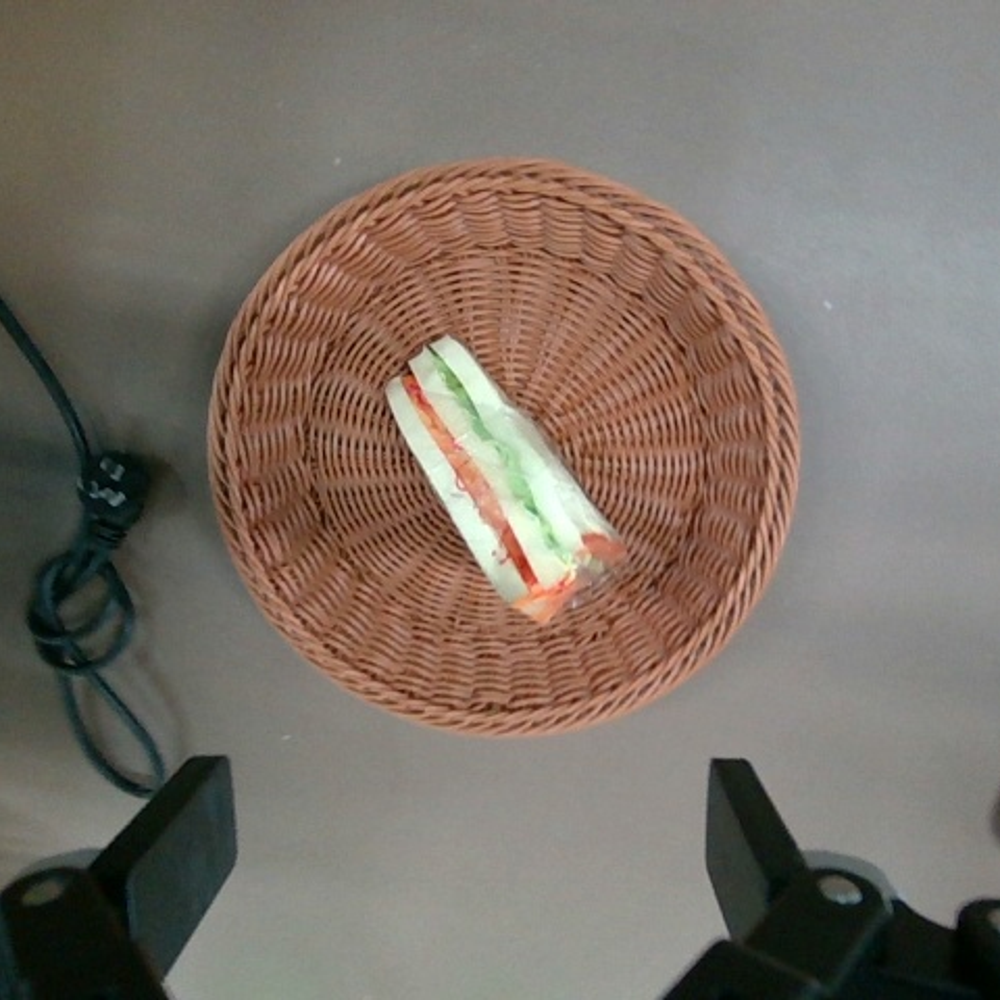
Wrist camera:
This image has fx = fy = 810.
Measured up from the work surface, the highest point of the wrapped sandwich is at 5 inches.
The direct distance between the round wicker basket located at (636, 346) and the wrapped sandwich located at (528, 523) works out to 5 inches.
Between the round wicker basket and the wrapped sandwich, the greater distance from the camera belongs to the round wicker basket.
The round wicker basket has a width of 11 inches.
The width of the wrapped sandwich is 2 inches.
